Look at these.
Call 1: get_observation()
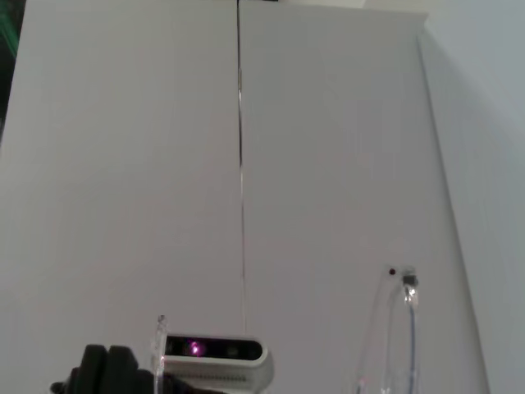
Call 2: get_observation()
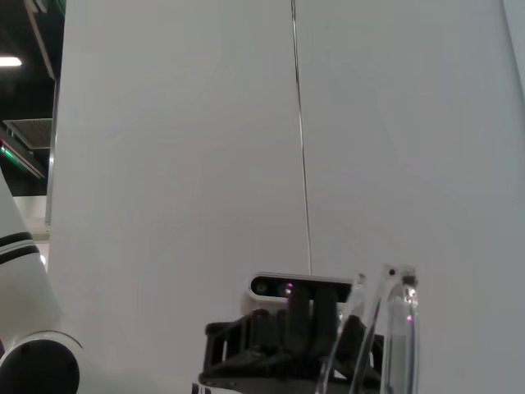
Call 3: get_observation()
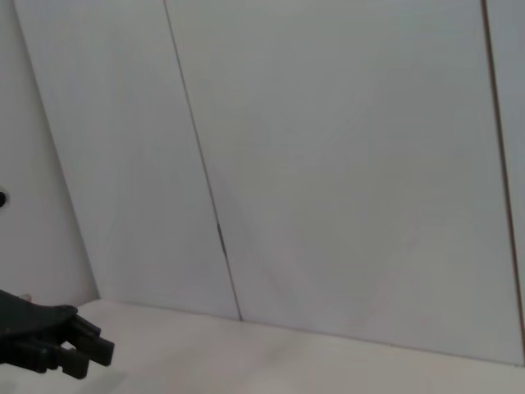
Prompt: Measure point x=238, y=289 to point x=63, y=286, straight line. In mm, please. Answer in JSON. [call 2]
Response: {"result_mm": 262}

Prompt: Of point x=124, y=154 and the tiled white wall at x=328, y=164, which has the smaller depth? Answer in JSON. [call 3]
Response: {"result": "tiled white wall at x=328, y=164"}

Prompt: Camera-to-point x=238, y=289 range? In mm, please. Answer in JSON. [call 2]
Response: {"result_mm": 749}

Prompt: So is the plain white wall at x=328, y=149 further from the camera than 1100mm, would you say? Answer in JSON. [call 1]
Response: {"result": false}

